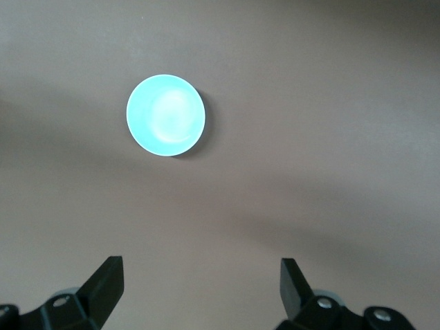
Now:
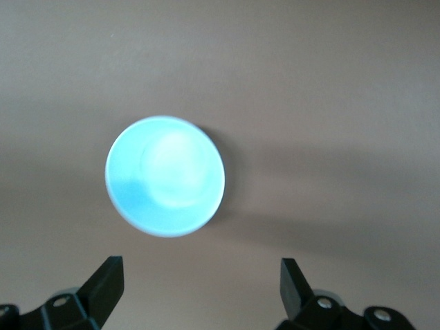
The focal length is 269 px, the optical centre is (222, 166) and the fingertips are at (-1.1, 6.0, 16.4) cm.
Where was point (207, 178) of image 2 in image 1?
[194, 124]
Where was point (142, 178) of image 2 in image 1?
[148, 119]
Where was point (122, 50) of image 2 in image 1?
[147, 28]
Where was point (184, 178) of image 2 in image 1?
[177, 123]
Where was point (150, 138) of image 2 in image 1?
[158, 91]
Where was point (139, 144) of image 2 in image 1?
[150, 94]
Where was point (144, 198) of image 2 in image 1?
[148, 132]
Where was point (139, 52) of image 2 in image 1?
[158, 32]
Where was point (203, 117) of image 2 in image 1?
[198, 83]
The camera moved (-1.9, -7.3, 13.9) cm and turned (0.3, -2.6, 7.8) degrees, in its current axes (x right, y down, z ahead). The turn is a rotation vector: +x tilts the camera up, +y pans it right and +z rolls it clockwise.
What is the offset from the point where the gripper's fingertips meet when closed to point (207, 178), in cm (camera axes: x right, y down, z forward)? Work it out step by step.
Match in image 1: (194, 124)
Lens distortion: small
Without the rotation = (194, 124) rotated by (-0.3, 2.6, -7.8) degrees = (201, 129)
Disparity in y = 129 - 178 = -49 px
Pixels from centre = 129 - 166 = -37 px
Depth = (focal length · move down - pixels from centre · move ahead) / disparity = (269 · (-7.3) - (-37) · 13.9) / (-49) = (-1963.7 - (-514.3)) / (-49) = -1449.4 / (-49) = 29.6 cm
Right of the camera = (x - centre x) · depth / focal length = (207 - 222) · 29.6 / 269 = -1.7 cm
Down from the camera = (y - centre y) · depth / focal length = (178 - 166) · 29.6 / 269 = 1.3 cm
Offset = (right, down, depth) - fingertips = (-1.7, 1.3, 29.6) - (-1.1, 6.0, 16.4) = (-0.6, -4.7, 13.2) cm
Between the fingers? no
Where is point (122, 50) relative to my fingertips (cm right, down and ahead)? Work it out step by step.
Match in image 1: (147, 28)
Lens distortion: small, but the point shifts too little to triangulate reliably
Depth ≈ 28.5 cm
Right of the camera ≈ -10.7 cm
Down from the camera ≈ -12.5 cm
Offset = (right, down, depth) - fingertips = (-10.7, -12.5, 28.5) - (-1.1, 6.0, 16.4) = (-9.6, -18.5, 12.1) cm
Between the fingers? no
